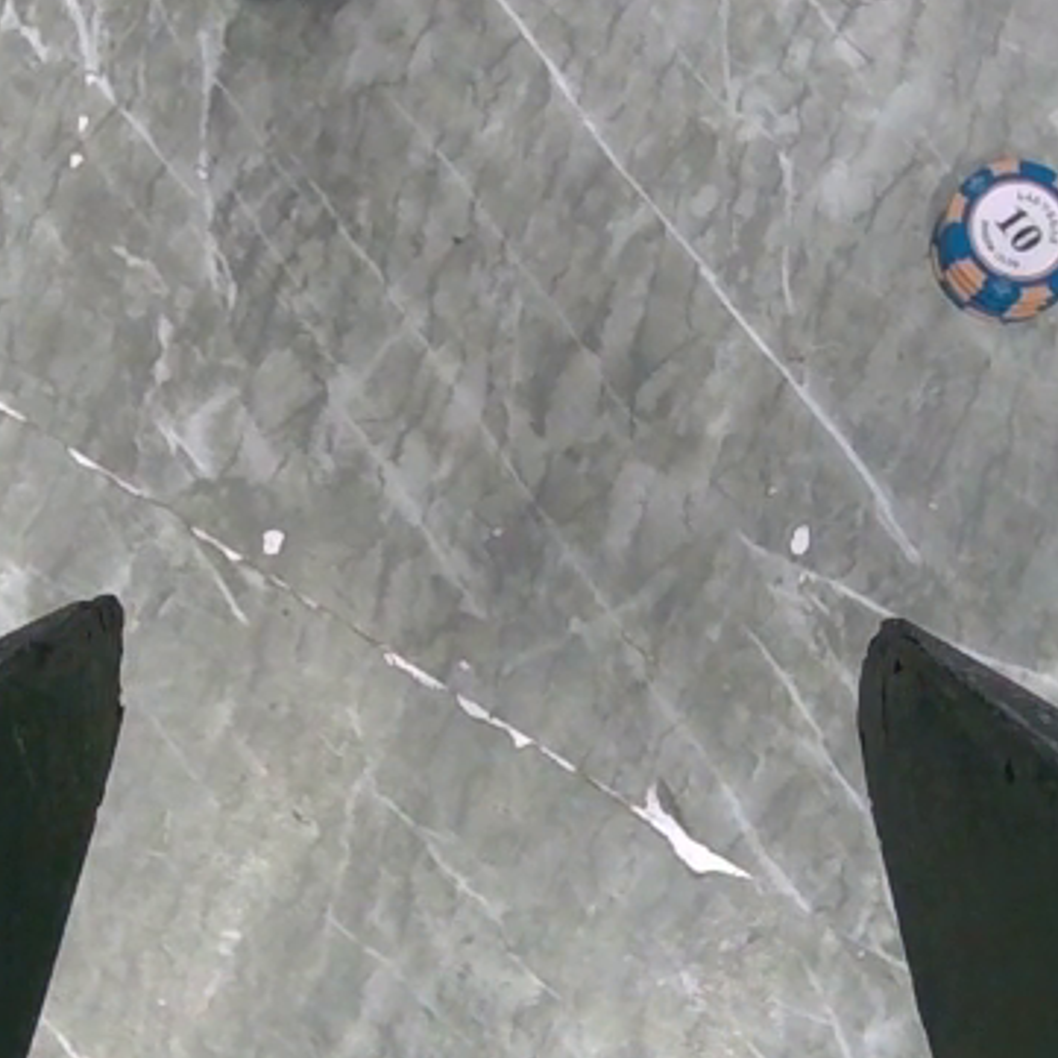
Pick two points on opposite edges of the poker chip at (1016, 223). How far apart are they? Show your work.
True size ≈ 4.4 cm
Opposite edges: (986, 315), (1037, 162)
Apparent size = √((1037 − 986)² + (315 − 162)²) = 161 px
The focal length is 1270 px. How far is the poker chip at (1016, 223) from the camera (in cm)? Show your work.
Distance from the camera = focal length × true size ÷ apparent size = 1270 × 4.4 ÷ 161 = 34.7 cm
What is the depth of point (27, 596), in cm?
33.9
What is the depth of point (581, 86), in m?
0.36
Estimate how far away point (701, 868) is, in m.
0.34
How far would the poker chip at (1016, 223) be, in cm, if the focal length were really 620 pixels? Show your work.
Distance from the camera = focal length × true size ÷ apparent size = 620 × 4.4 ÷ 161 = 16.9 cm
